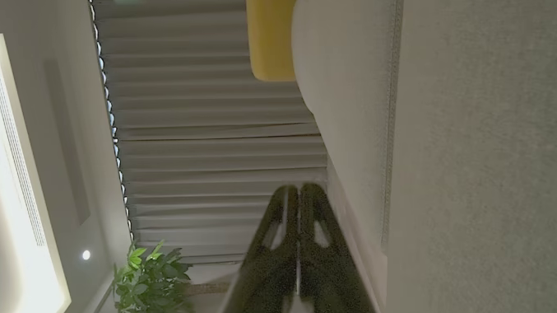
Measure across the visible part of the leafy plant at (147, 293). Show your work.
Real size: about 57.0 cm
Edge pixels: (115, 297), (185, 290)
Size in the image = sqrt((185 - 115)^2 + (297 - 290)^2) = 70 px
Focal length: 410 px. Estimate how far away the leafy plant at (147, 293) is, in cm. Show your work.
Distance from the camera = focal length * real size / size in the image = 410 * 57.0 / 70 = 333.9 cm
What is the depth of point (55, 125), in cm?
343.9
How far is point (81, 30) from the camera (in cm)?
353.3
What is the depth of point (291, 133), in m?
3.917
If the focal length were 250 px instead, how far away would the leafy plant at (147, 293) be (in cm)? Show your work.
Distance from the camera = focal length * real size / size in the image = 250 * 57.0 / 70 = 203.6 cm
